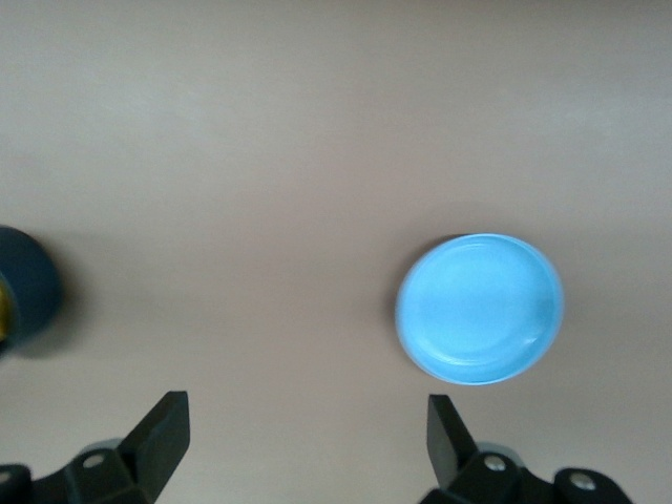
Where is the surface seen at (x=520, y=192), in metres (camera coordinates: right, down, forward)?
(0.218, -0.073, 0.486)

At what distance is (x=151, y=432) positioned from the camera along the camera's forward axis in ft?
0.395

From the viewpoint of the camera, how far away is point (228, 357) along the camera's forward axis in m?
0.543

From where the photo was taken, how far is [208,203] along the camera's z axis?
498mm

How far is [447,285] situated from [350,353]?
155 mm

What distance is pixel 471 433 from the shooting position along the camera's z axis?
561mm

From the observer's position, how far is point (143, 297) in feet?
1.729

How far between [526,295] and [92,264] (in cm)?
55.3

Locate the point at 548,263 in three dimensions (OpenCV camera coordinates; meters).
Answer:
(0.255, 0.011, 0.491)

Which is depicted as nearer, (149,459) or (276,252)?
(149,459)

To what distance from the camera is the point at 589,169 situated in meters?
0.479

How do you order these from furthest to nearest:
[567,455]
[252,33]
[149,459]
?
1. [567,455]
2. [252,33]
3. [149,459]

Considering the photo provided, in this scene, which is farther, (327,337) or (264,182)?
(327,337)

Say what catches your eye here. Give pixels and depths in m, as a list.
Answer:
- dark pot (22, 289): 0.462 m
- plate (481, 309): 0.513 m

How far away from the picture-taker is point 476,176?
0.483 metres

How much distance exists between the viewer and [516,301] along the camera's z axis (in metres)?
0.509

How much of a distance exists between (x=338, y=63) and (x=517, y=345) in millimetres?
408

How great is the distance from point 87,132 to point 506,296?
0.549 metres
